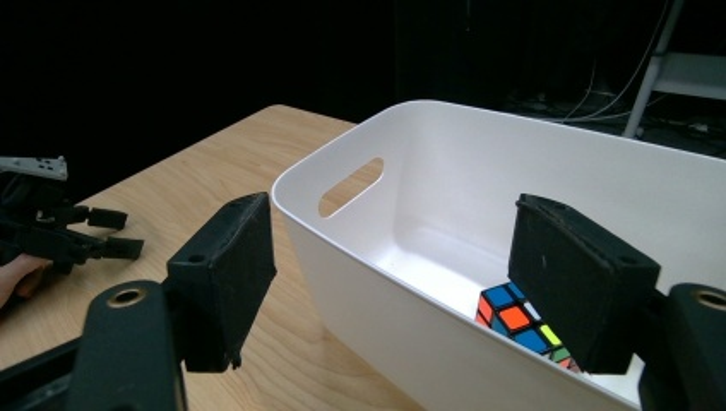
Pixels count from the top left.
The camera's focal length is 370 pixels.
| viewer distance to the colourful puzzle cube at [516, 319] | 24.5 centimetres |
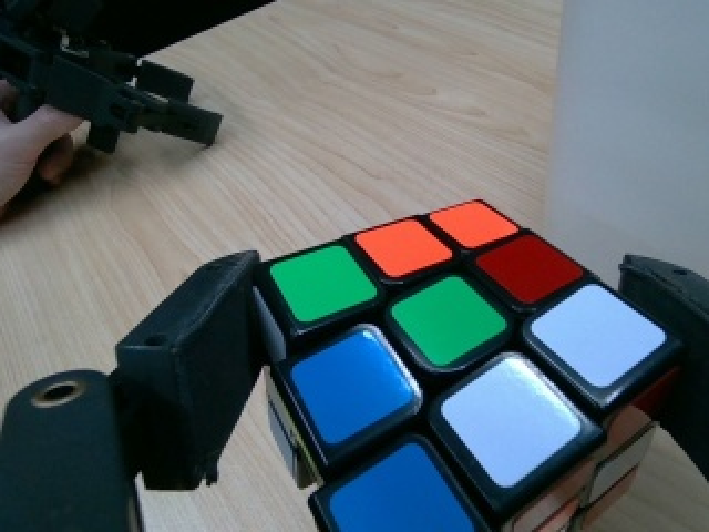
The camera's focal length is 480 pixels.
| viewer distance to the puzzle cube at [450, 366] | 7.4 centimetres |
